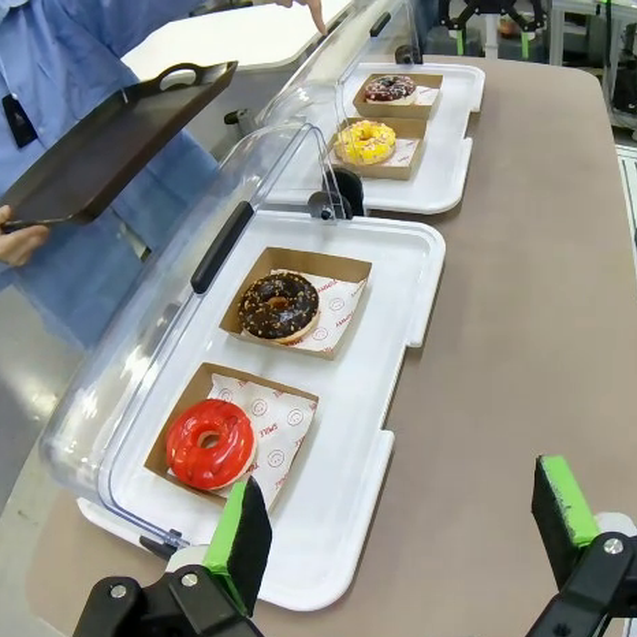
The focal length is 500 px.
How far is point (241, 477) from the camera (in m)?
0.452
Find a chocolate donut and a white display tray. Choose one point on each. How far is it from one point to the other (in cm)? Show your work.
Chocolate donut: pixel (278, 310), depth: about 54.5 cm
White display tray: pixel (323, 509), depth: about 43.3 cm
Difference across the image: about 19.4 cm
Depth difference = 54.5 - 43.3 = 11.2 cm
Distance = sqrt(difference across the image^2 + depth difference^2) = sqrt(19.4^2 + 11.2^2) = 22.4 cm
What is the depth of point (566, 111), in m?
0.779
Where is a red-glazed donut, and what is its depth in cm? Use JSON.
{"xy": [205, 468], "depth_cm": 43.8}
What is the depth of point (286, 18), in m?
1.293
